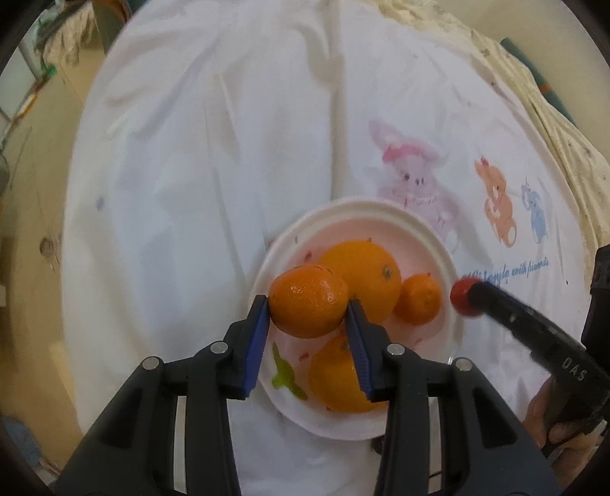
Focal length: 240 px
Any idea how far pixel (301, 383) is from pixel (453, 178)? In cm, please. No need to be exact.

Close to 27 centimetres.

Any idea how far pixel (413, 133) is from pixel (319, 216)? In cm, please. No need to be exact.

Close to 18 centimetres.

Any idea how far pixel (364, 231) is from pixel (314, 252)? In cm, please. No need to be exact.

Close to 5 centimetres.

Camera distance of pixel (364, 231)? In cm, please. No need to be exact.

That's 19 centimetres.

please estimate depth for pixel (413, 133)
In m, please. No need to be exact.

That's 0.24 metres.

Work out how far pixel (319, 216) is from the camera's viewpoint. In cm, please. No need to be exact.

That's 17 centimetres.

